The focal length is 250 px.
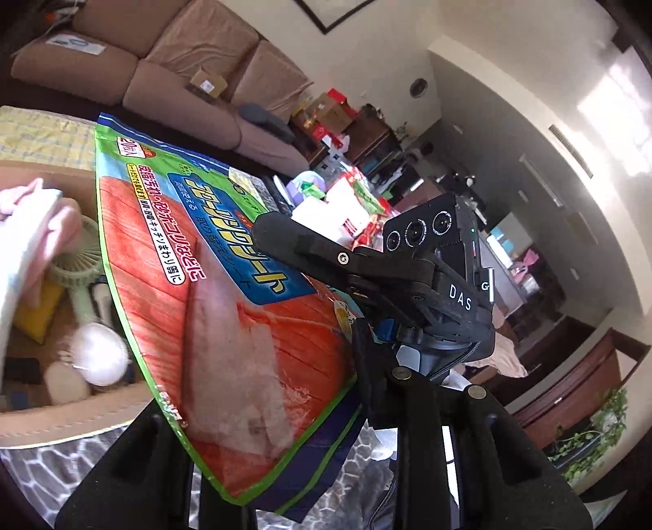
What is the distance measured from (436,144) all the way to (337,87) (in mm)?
2307

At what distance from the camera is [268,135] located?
1287 millimetres

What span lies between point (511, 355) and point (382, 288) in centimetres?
168.3

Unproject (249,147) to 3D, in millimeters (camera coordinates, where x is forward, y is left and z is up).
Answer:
(1148, 383, 589)

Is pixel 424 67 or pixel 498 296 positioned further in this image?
pixel 424 67

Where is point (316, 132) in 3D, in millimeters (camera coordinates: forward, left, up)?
(2057, 67, 1174)

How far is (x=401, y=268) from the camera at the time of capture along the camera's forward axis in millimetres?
104

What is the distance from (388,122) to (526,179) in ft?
6.761

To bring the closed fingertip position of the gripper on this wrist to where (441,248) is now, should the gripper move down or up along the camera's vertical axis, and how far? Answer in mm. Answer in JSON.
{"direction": "up", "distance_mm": 46}

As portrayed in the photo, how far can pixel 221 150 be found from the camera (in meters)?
1.046

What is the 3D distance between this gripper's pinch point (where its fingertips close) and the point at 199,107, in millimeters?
1127

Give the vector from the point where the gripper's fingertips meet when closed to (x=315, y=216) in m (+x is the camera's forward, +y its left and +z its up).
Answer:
(0.598, 0.026, 0.170)

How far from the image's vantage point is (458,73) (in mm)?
1939

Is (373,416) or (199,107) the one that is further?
(199,107)

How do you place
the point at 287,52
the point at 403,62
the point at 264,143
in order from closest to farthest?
the point at 264,143 < the point at 287,52 < the point at 403,62

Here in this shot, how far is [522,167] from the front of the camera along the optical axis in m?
2.334

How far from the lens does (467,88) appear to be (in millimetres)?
2070

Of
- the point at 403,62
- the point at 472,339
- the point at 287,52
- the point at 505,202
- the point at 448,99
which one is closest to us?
the point at 472,339

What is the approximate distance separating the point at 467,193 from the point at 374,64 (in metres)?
1.600

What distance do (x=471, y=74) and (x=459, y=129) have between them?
1.587m

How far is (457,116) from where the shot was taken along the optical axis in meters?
2.882

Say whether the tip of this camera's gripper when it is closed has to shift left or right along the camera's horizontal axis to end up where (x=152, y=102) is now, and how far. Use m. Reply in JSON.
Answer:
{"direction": "left", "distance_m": 0.654}

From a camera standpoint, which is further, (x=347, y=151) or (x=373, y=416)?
(x=347, y=151)

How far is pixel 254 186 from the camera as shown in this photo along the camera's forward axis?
721 millimetres

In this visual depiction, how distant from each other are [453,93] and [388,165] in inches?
56.30

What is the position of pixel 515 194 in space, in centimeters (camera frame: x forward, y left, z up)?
(303.5, -302.9, 108.0)

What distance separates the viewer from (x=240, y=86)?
123.6 centimetres
